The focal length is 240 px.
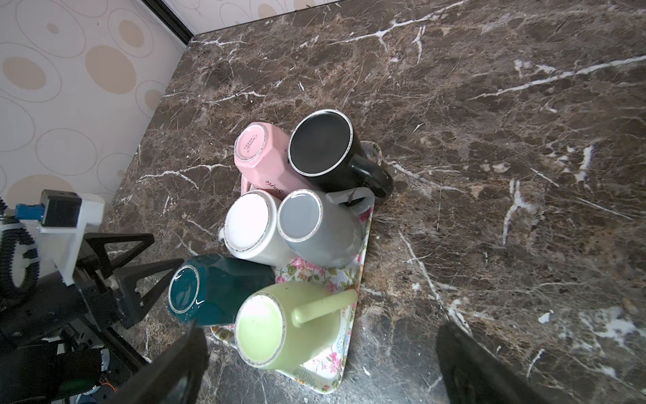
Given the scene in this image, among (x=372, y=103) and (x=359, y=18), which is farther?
(x=359, y=18)

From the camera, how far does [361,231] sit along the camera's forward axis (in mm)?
301

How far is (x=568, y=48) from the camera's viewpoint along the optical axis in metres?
0.279

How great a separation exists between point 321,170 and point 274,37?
43.9 cm

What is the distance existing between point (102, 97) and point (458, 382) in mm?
867

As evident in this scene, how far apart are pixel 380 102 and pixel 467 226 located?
21.0 cm

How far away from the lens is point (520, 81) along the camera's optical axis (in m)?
0.290

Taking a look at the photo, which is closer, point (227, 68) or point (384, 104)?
point (384, 104)

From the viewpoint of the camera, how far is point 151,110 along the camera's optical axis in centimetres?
70.8

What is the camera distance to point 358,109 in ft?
1.235

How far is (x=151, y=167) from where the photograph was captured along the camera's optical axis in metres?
0.580

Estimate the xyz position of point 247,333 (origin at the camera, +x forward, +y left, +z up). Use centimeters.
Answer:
(21.8, 6.9, -11.3)

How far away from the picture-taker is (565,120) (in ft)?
0.848

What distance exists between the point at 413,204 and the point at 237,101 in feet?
1.393

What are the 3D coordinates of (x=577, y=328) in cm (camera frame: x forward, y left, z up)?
(20.7, -22.6, -10.5)

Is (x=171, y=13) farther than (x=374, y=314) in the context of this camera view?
Yes

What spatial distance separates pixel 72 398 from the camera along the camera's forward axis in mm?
439
